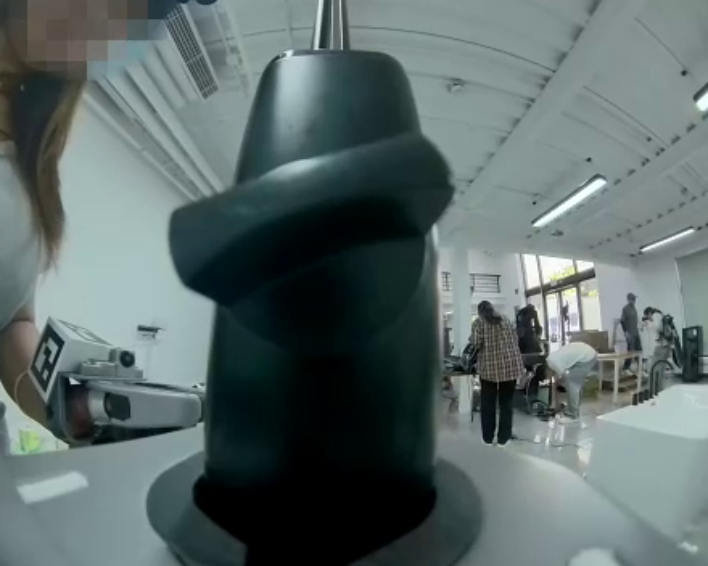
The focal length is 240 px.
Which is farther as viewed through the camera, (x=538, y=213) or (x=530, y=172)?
(x=538, y=213)

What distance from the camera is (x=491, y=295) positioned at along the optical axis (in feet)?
15.672

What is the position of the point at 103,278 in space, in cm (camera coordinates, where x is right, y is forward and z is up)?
(-173.7, 118.0, 5.0)

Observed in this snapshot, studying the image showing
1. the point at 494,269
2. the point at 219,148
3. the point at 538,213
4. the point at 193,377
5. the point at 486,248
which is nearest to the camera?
the point at 219,148

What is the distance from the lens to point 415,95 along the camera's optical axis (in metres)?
1.558

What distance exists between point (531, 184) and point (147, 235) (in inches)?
156.27

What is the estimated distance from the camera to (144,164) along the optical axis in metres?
1.475

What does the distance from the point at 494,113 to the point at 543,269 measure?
14.538 ft

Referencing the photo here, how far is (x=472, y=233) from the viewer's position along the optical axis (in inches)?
144.13

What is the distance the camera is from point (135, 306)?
149.0 cm

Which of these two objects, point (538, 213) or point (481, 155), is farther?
point (538, 213)

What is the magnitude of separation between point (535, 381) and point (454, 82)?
3738mm

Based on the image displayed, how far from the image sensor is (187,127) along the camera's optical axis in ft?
5.324

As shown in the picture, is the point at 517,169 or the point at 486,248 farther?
the point at 486,248

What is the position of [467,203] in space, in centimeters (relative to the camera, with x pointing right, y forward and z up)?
(139.8, 282.3, 97.4)

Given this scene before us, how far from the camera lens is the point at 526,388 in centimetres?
294.7

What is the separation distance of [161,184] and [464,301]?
3962mm

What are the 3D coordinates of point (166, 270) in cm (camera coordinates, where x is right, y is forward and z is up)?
(-175.8, 189.0, 13.2)

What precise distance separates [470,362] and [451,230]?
2.007m

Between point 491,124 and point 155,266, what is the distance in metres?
3.170

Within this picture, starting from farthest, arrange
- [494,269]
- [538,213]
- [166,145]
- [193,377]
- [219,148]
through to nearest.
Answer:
[494,269] > [538,213] > [193,377] > [219,148] > [166,145]

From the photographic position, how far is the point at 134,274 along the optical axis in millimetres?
1480

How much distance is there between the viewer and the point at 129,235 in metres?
1.413
